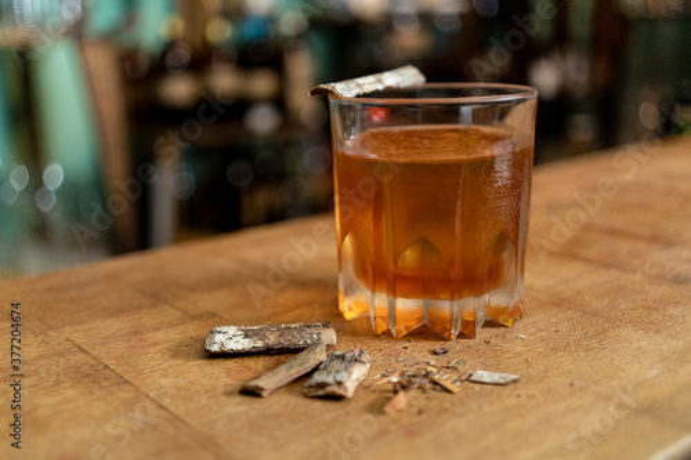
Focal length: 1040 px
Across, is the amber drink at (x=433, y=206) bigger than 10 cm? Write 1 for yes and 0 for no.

0

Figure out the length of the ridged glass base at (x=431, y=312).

I make the ridged glass base at (x=431, y=312) about 7 cm.

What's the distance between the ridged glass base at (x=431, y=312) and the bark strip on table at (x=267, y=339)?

The distance is about 7 cm.

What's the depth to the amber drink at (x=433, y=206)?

Roughly 40 cm from the viewpoint.

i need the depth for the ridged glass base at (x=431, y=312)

Looks like 41 cm.

